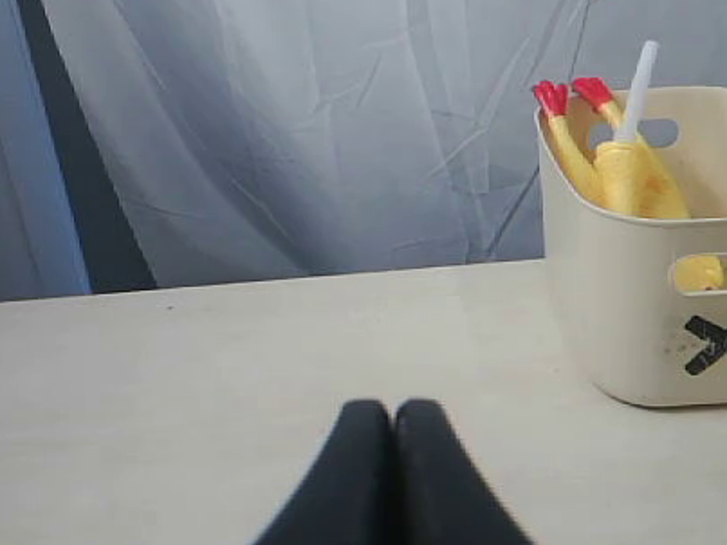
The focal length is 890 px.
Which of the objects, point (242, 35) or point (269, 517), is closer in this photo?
point (269, 517)

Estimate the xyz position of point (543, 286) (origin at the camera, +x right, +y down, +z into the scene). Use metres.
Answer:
(0.151, 0.011, 0.741)

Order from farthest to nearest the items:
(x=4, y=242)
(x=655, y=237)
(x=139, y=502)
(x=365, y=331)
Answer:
(x=4, y=242) > (x=365, y=331) > (x=139, y=502) > (x=655, y=237)

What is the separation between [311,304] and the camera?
2.447 feet

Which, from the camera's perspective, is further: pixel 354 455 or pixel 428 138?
pixel 428 138

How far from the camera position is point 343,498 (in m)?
0.090

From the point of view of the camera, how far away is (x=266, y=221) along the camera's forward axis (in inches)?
40.29

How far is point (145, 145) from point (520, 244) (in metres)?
0.430

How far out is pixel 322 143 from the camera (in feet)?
2.986

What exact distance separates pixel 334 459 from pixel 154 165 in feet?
3.104

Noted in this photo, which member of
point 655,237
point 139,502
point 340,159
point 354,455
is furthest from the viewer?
point 340,159

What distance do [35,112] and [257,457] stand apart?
25.12 inches

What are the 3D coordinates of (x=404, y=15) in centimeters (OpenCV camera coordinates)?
(3.9, -24.2, 82.3)

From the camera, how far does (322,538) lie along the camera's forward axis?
83 mm

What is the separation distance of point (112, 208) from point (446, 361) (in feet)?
1.891

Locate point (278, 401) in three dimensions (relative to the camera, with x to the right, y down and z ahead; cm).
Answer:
(-5.9, 9.0, 63.0)

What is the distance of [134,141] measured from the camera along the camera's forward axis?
99.3 centimetres

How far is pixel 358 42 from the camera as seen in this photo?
84.4cm

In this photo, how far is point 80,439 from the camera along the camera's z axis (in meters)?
0.613

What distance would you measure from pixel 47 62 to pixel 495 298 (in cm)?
58.2

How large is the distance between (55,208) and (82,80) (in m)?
0.218

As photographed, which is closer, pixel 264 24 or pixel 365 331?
pixel 365 331

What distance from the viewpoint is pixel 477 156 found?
0.900 metres
